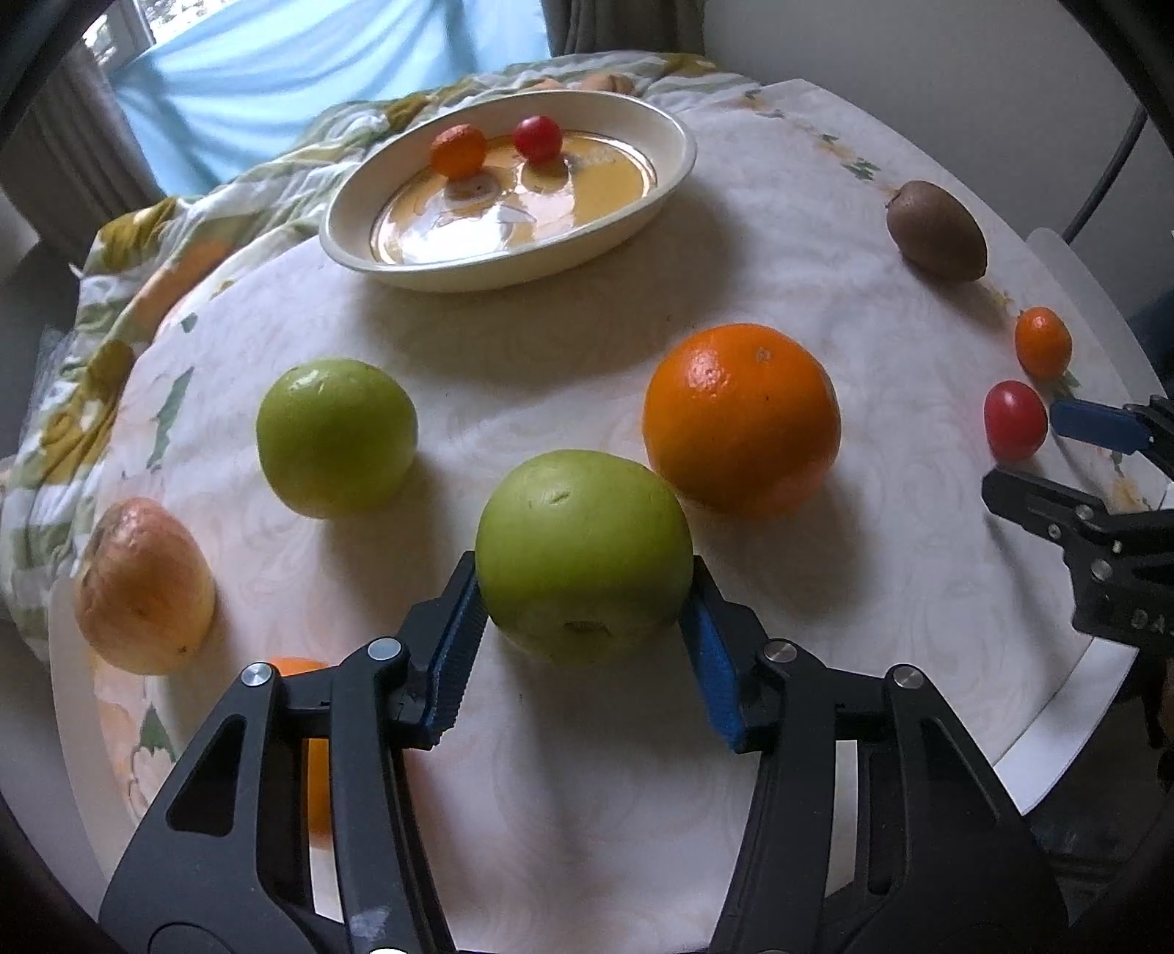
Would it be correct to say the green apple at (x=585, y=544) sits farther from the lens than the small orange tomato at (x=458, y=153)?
no
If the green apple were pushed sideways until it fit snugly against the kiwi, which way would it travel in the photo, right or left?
right
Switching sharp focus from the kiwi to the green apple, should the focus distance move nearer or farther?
nearer
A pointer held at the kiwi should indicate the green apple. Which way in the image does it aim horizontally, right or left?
left
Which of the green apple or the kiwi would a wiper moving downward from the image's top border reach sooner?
the kiwi
